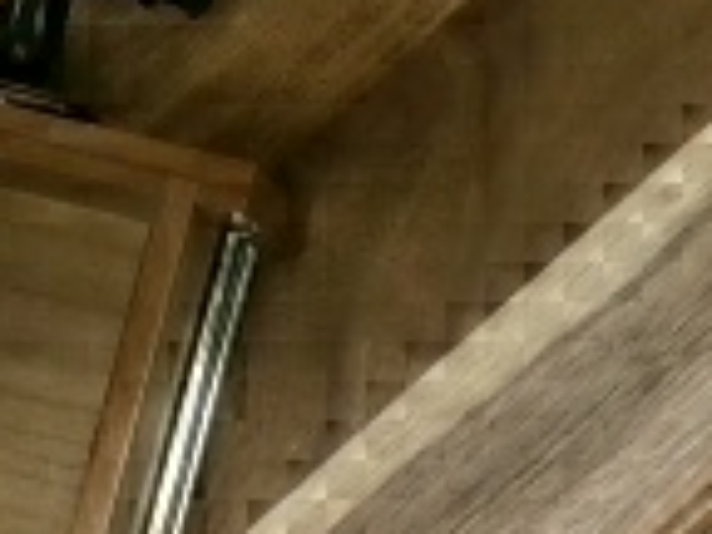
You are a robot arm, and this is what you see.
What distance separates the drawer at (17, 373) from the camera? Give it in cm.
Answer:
About 41.7 centimetres.
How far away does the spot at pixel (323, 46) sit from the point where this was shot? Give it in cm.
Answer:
About 44.2 centimetres.
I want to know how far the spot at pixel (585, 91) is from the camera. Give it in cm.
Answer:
About 43.3 centimetres.
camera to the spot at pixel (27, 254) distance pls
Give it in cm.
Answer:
About 41.3 centimetres.
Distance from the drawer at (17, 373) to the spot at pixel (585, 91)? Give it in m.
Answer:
About 0.177 metres.
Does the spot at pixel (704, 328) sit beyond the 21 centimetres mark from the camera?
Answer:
Yes.
